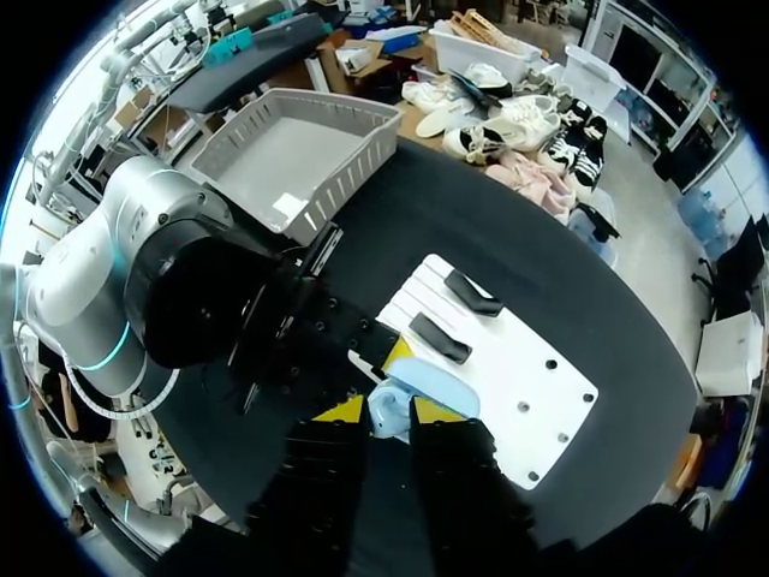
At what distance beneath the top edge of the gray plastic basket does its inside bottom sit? approximately 78 mm
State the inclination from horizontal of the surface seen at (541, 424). approximately 0°
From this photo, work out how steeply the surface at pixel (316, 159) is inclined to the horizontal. approximately 0°
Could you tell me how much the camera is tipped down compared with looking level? approximately 72°
